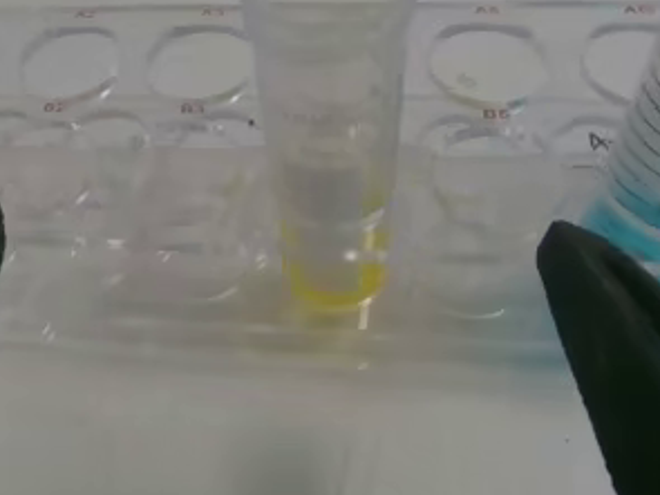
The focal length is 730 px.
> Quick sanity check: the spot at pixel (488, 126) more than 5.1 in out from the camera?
Yep
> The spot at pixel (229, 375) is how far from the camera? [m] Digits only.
0.223
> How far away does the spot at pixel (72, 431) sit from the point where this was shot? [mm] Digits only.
211
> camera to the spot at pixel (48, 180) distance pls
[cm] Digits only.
25.6
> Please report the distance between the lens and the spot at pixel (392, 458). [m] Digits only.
0.211
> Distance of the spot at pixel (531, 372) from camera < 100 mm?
Nope
